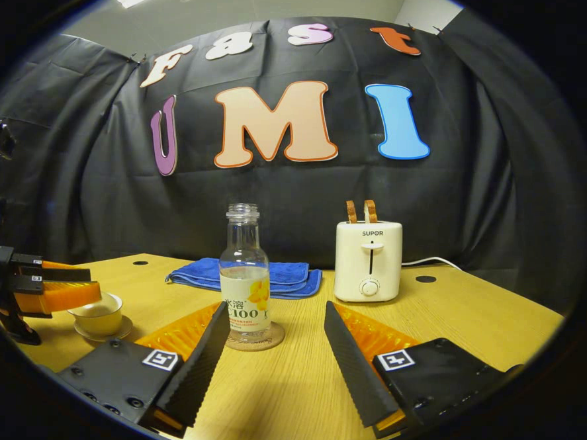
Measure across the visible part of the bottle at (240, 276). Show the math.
Physical size: about 5.7 cm
Edges: (219, 278), (269, 275)
Size in pixels = sqrt((269 - 219)^2 + (278 - 275)^2) = 50 px
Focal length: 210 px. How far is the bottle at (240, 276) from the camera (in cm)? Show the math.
Depth = focal length * physical size / size in pixels = 210 * 5.7 / 50 = 23.9 cm
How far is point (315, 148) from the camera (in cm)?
56.5
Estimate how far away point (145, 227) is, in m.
0.720
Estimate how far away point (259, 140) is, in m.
0.598
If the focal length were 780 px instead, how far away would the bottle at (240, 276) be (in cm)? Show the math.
Depth = focal length * physical size / size in pixels = 780 * 5.7 / 50 = 88.9 cm
